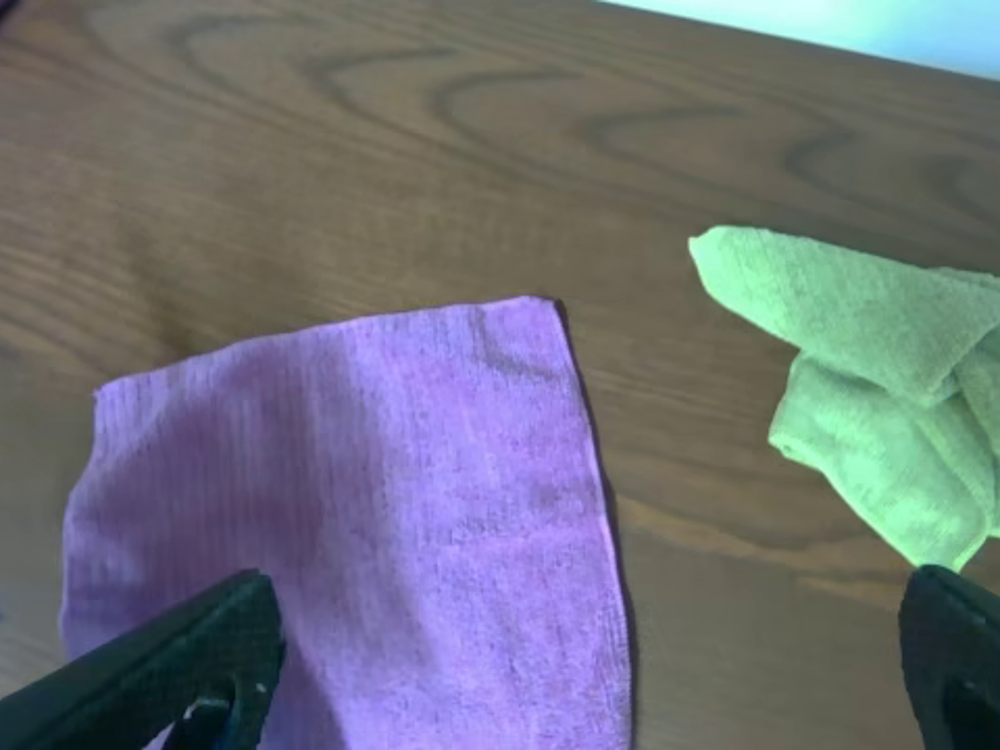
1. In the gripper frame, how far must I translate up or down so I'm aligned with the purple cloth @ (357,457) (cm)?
13.9cm down
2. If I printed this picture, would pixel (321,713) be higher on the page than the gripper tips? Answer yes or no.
no
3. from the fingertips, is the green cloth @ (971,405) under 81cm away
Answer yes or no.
yes
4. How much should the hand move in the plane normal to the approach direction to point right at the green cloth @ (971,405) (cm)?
20.6cm to the right; 9.3cm down
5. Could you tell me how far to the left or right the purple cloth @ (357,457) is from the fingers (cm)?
13.2cm to the left
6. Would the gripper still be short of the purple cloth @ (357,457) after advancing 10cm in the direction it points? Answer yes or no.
yes
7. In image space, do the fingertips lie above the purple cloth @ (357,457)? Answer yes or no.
no
